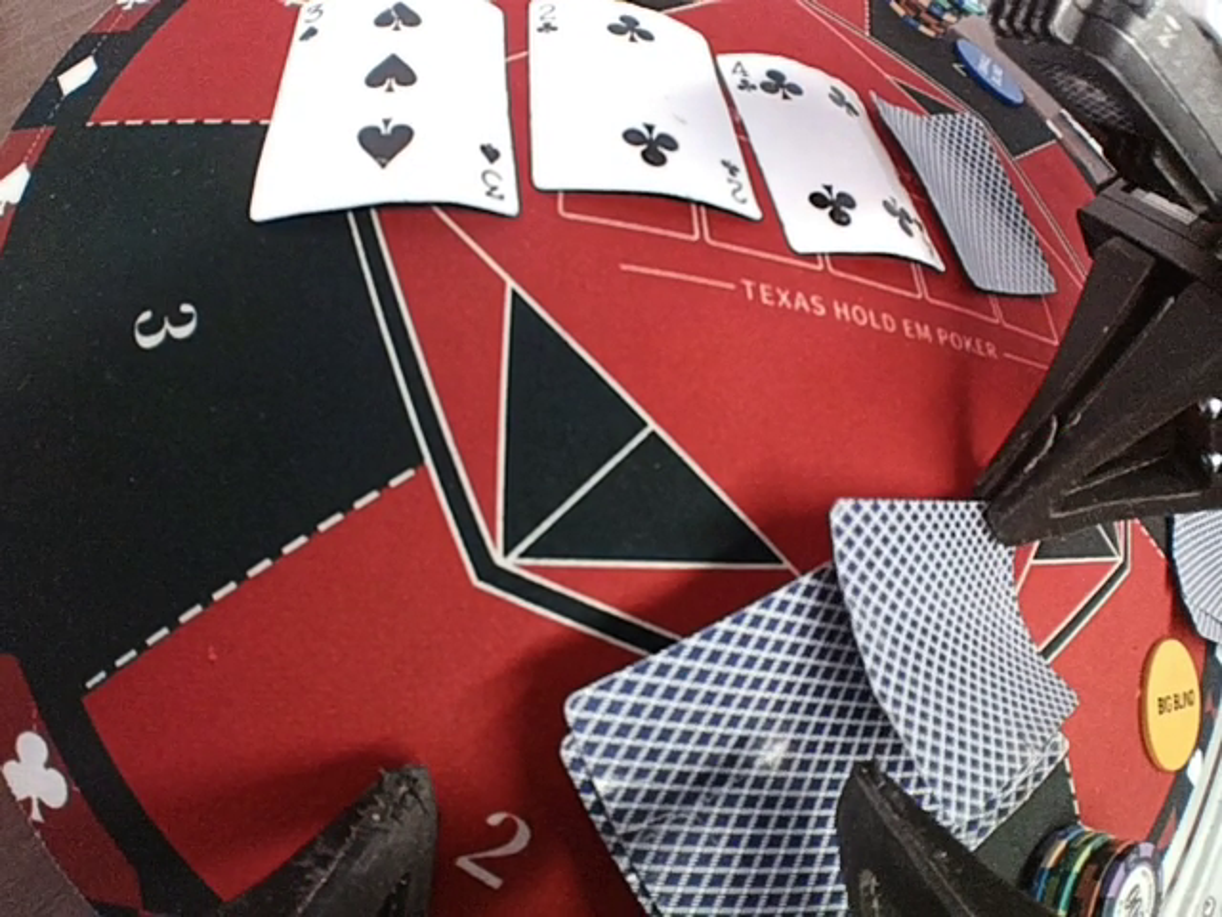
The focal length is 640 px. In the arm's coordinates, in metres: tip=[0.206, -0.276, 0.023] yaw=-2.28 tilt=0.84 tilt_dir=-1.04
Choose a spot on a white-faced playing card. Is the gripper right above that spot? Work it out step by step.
White-faced playing card: at (392, 104)
Going straight down, the gripper lands at: (634, 807)
Gap right in the image ≈ -0.059 m
Gap up in the image ≈ 0.143 m
Image right, in the arm's axes = (cos(yaw), sin(yaw)) = (cos(-2.28), sin(-2.28)) = (-0.651, -0.759)
Image up, in the arm's axes = (-sin(yaw), cos(yaw)) = (0.759, -0.651)
Move = gap right × image right + gap up × image up = -0.059 × (-0.651, -0.759) + 0.143 × (0.759, -0.651) = (0.147, -0.048) m
Goal = tip + move = (0.206, -0.276) + (0.147, -0.048) = (0.353, -0.324) m
Length of the move = √(0.147² + (-0.048)²) = 0.155 m
Lined up (within 0.02 m)? 0.155 ≥ 0.02, so no
